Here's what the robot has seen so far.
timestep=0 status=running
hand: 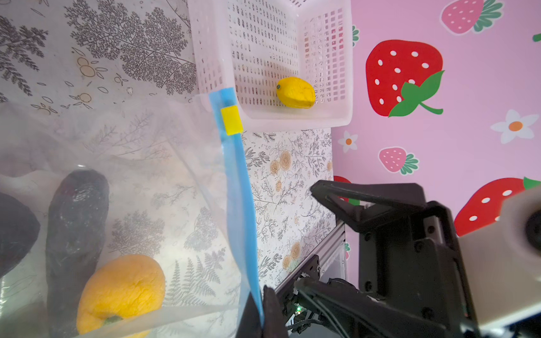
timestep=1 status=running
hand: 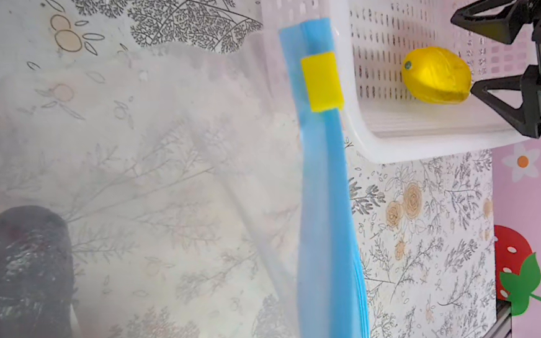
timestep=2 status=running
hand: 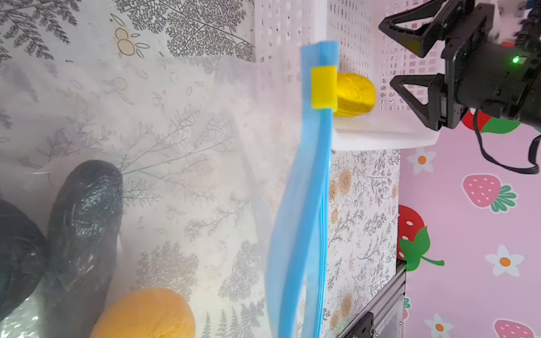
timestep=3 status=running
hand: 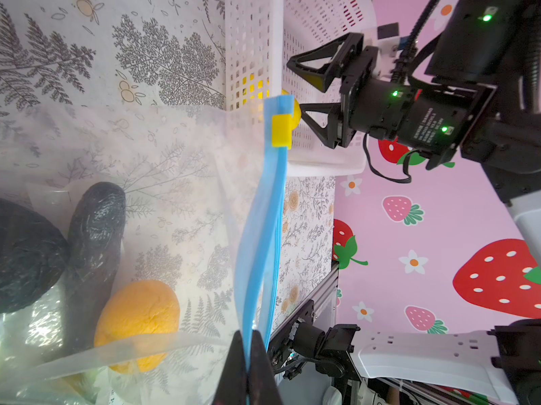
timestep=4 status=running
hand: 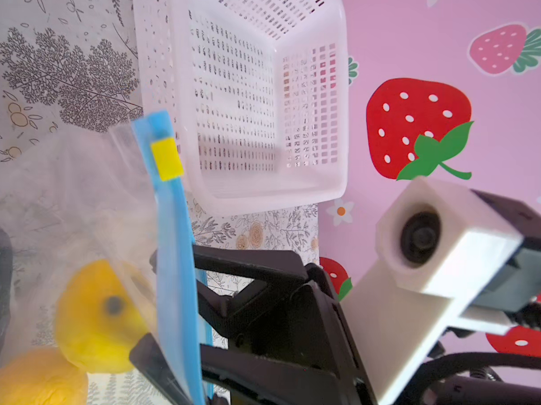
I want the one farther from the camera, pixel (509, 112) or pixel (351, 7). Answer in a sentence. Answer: Of pixel (509, 112) and pixel (351, 7), the one with the larger depth is pixel (351, 7).
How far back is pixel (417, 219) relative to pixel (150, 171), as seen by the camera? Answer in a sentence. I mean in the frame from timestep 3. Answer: Taking pixel (150, 171) as the reference, pixel (417, 219) is farther away by 41 cm.
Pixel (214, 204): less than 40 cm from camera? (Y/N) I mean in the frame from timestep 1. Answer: Y
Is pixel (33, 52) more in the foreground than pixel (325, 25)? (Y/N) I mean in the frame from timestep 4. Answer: Y
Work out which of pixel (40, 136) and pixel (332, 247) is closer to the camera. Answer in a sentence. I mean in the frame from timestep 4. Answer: Of pixel (40, 136) and pixel (332, 247), nearest the camera position is pixel (40, 136).
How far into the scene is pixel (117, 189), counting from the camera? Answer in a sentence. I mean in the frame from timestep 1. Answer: The depth of pixel (117, 189) is 25 cm.
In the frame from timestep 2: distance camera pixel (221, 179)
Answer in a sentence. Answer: From where the picture was taken, pixel (221, 179) is about 29 cm away.
